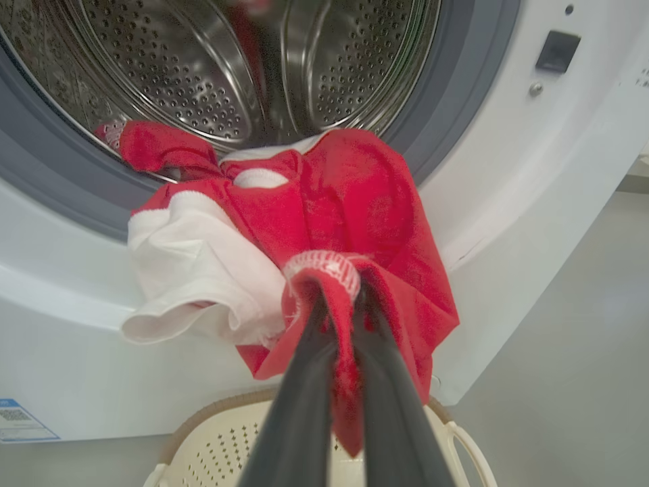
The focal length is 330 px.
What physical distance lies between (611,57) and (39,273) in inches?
16.07

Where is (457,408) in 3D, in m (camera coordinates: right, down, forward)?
(0.198, 0.246, 0.481)

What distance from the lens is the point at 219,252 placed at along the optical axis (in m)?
0.210

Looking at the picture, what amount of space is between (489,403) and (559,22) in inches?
19.76

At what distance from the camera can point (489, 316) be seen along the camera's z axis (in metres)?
0.327

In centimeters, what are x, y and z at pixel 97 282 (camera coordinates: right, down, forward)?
(-17.3, 3.0, 25.8)

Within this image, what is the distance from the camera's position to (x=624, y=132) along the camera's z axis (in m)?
0.203

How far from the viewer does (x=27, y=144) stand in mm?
197

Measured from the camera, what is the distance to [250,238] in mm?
226

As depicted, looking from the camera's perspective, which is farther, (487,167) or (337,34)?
(337,34)

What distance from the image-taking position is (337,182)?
0.711 ft

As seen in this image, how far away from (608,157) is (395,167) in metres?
0.159

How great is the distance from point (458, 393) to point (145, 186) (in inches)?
17.83

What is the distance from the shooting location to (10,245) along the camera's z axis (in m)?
0.227

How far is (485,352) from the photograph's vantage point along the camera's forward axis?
14.83 inches

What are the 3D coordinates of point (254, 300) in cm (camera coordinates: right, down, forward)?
(-4.4, 3.7, 21.3)

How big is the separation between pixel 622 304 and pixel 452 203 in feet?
2.383

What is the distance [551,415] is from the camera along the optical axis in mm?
477

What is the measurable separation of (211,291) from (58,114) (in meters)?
0.179

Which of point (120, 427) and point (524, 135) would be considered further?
point (120, 427)
